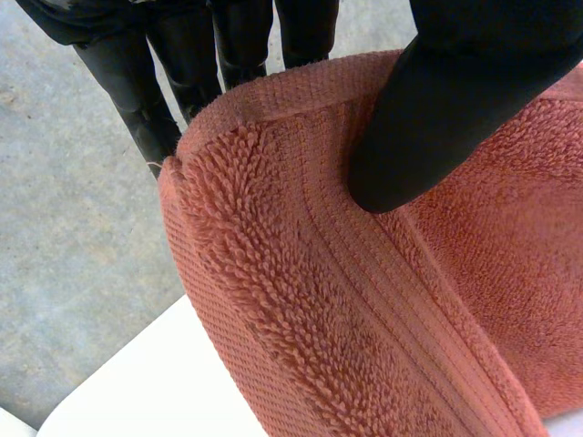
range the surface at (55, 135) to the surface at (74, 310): 28.4 cm.
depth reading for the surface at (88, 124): 56.1 cm.
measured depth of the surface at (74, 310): 58.7 cm.
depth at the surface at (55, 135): 54.3 cm.
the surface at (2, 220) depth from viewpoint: 52.8 cm.
